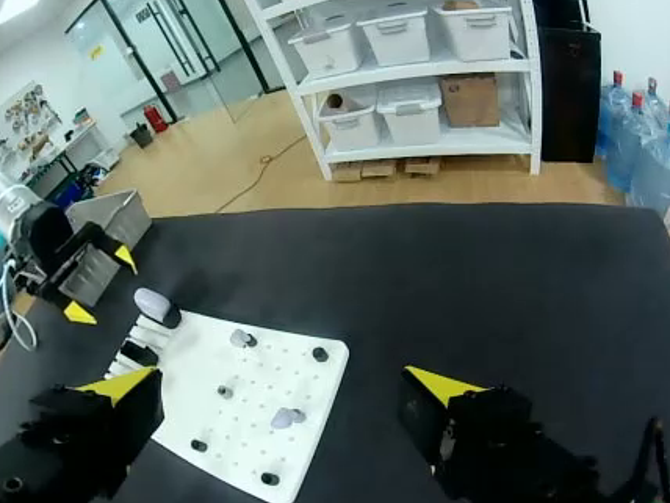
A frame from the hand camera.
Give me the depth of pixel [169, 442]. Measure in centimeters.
26.0 cm from the camera.
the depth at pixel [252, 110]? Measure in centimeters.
Looks like 318.4 cm.
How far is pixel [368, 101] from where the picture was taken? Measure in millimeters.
Roughly 1521 mm.
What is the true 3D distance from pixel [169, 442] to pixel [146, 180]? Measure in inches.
Around 127.6 in, point to point.
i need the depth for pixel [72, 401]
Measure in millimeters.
Somewhere near 55 mm.
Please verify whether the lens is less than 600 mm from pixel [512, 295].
Yes
